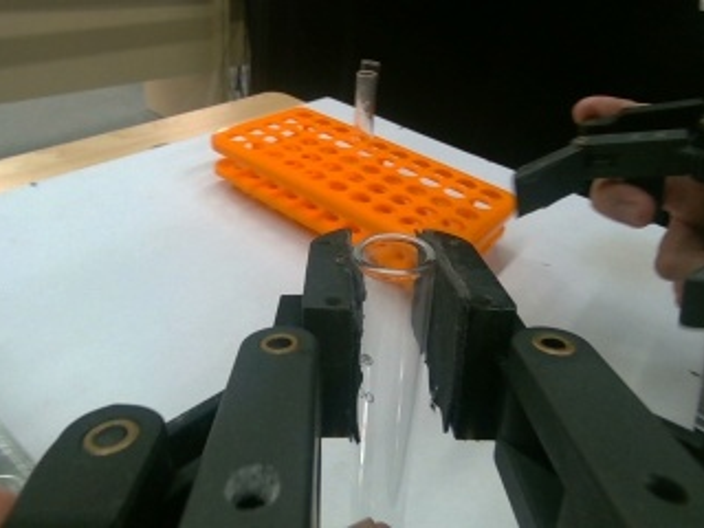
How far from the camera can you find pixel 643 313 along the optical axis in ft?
1.205

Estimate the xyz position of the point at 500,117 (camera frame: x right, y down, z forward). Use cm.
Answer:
(34.7, -34.3, 112.6)

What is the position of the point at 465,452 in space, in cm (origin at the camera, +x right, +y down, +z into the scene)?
(6.0, 9.9, 25.3)

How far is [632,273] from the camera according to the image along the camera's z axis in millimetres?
410

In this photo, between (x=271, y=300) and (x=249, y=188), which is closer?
(x=271, y=300)

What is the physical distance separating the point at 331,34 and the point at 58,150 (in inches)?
42.00

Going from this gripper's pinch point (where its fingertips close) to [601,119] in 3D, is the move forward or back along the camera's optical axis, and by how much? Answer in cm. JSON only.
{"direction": "forward", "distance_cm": 14.0}

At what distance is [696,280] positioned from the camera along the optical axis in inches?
6.06

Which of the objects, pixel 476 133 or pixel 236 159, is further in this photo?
pixel 476 133

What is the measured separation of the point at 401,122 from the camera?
1.325 m

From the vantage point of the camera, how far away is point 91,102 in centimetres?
216.0

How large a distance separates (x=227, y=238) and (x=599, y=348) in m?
0.283

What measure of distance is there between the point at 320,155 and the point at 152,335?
203mm

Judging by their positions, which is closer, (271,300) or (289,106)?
(271,300)

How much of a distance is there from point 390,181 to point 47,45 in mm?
1449

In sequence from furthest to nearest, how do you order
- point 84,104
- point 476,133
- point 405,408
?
point 84,104, point 476,133, point 405,408

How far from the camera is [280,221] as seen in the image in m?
0.404

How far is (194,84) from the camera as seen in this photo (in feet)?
6.123

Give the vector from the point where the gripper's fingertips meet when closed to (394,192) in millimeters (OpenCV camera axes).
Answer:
(26, -62, 254)

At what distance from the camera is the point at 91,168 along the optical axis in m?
0.431

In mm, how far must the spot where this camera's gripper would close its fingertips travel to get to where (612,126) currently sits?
205

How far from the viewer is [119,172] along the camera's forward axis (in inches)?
16.97

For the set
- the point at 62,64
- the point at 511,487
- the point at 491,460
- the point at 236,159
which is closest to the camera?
the point at 511,487

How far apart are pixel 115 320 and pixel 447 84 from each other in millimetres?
1088

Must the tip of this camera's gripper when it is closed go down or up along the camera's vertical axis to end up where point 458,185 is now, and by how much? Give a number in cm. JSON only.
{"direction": "up", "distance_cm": 7.1}

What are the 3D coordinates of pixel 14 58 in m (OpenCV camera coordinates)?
(-0.954, -0.581, 1.309)

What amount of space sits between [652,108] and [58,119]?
228.4 cm
